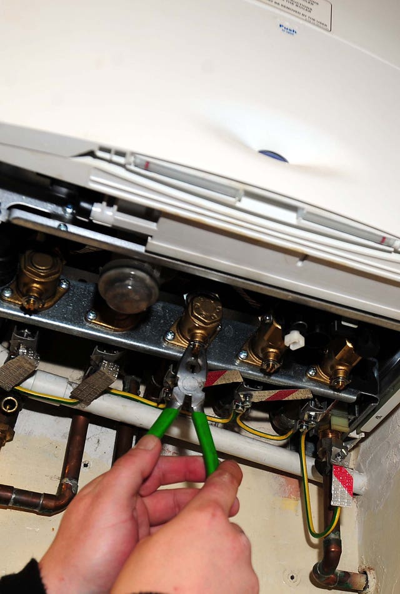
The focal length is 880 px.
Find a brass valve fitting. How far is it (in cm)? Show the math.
Pixel: (37, 279)
Opposite edges: (32, 311), (42, 253)
Apparent size = √((42 − 32)² + (311 − 253)²) = 59 px
Physical size ≈ 5.7 cm
Depth = focal length × physical size ÷ apparent size = 880 × 5.7 ÷ 59 = 85.0 cm
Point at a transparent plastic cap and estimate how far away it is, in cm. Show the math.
Pixel: (128, 286)
Opposite edges: (100, 277), (157, 296)
Apparent size = √((157 − 100)² + (296 − 277)²) = 60 px
Physical size ≈ 5.5 cm
Depth = focal length × physical size ÷ apparent size = 880 × 5.5 ÷ 60 = 80.7 cm
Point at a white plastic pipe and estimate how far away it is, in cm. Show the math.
Pixel: (184, 428)
Opposite edges: (27, 381), (364, 486)
Apparent size = √((364 − 27)² + (486 − 381)²) = 353 px
Physical size ≈ 38.6 cm
Depth = focal length × physical size ÷ apparent size = 880 × 38.6 ÷ 353 = 96.2 cm
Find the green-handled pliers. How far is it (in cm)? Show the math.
Pixel: (195, 392)
Opposite edges: (187, 347), (207, 474)
Apparent size = √((207 − 187)² + (474 − 347)²) = 129 px
Physical size ≈ 11.9 cm
Depth = focal length × physical size ÷ apparent size = 880 × 11.9 ÷ 129 = 81.2 cm
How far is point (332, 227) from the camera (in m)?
0.747
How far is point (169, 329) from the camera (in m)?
0.908
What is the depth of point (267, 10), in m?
0.849
